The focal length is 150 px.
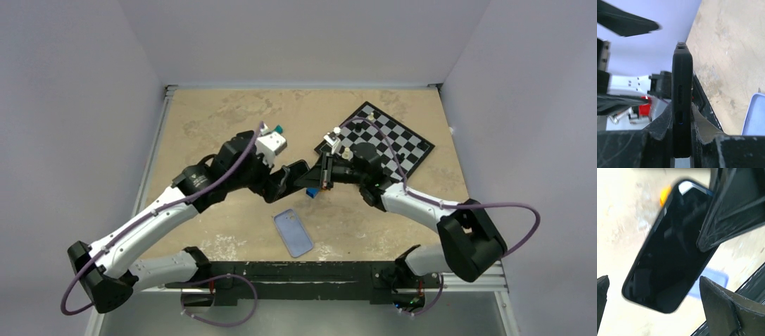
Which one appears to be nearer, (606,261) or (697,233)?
(697,233)

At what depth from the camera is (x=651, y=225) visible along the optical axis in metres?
0.357

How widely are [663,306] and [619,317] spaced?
0.211 m

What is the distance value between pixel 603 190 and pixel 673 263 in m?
0.294

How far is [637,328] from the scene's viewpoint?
1.106ft

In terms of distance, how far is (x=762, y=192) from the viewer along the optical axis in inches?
5.85

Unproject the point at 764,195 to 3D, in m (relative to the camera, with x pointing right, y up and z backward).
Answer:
(0.075, 0.051, -0.149)

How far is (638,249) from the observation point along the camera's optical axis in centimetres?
34.8

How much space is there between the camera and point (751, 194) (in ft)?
0.492

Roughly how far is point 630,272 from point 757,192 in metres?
0.147

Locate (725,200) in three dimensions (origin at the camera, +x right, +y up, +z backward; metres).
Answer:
(0.042, 0.048, -0.150)

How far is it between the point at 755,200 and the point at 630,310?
31.9 cm

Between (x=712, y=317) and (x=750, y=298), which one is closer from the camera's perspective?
(x=712, y=317)

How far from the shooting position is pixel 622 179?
0.350 meters

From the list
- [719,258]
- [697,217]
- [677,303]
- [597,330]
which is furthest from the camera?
[719,258]

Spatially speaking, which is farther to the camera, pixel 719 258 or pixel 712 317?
pixel 719 258

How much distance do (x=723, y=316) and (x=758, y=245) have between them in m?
0.352

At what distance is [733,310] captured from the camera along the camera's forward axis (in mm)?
83

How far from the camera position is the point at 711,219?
154 mm

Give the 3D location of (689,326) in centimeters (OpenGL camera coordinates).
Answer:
(1.9, -17.4, -35.9)

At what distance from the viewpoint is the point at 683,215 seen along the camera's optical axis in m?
0.151

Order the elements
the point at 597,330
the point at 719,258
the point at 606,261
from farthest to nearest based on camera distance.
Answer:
the point at 719,258 > the point at 606,261 > the point at 597,330

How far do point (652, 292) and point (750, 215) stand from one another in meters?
0.129
